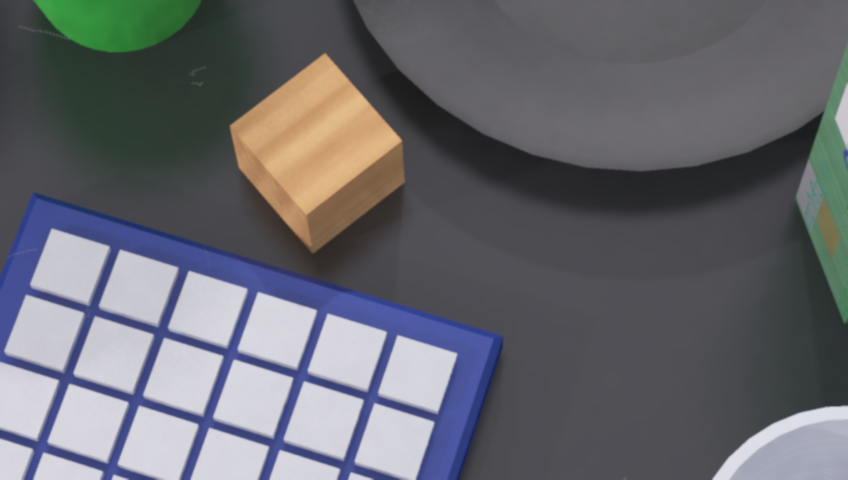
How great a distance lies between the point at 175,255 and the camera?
2.403ft

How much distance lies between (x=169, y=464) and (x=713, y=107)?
0.564 feet

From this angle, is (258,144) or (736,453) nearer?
(736,453)

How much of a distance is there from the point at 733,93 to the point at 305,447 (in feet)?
0.488

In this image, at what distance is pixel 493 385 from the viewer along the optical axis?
734mm

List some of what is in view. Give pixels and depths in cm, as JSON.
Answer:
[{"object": "block", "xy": [318, 153], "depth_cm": 72.2}]

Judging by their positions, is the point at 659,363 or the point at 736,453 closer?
the point at 736,453

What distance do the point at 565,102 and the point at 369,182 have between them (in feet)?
0.191

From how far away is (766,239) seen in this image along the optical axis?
746 millimetres

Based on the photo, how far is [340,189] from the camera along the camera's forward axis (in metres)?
0.720

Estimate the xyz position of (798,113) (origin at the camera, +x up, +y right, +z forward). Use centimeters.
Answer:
(3.3, 9.8, 73.8)

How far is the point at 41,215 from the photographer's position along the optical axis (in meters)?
0.736

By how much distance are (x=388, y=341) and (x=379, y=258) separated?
0.031 metres

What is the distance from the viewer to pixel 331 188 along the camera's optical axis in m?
0.719

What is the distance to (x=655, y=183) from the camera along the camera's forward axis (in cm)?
75.2

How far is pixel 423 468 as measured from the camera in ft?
2.340

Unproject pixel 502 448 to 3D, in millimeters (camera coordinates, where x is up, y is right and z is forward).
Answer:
(-54, 20, 729)
